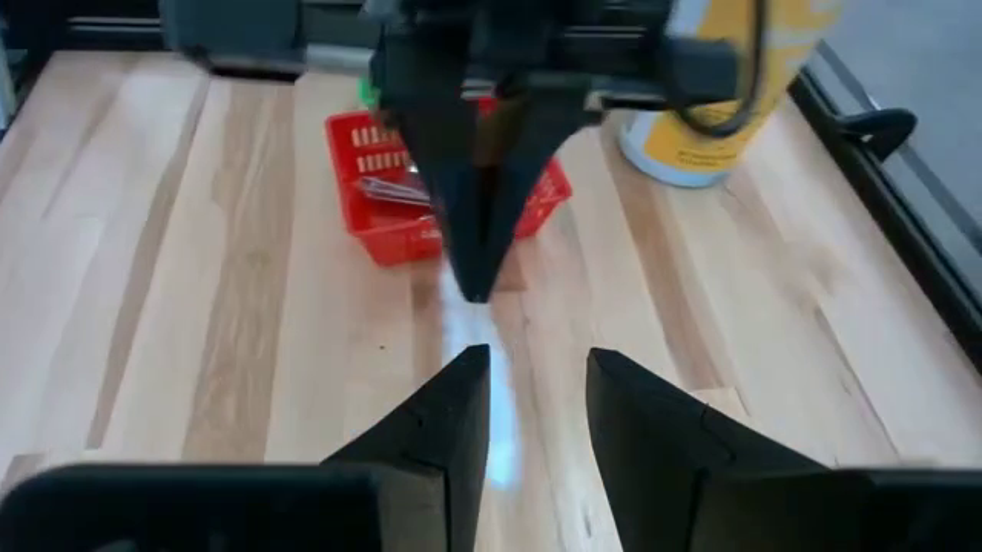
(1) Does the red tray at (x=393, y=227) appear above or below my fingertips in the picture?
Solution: above
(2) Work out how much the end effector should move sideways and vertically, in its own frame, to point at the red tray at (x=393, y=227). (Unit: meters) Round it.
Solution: left by 0.07; down by 0.03
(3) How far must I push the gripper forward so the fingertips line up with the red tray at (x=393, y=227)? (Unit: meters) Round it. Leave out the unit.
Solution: 0.22
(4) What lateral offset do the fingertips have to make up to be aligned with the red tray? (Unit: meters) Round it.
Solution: left by 0.07
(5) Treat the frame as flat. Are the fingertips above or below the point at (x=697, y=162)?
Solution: below
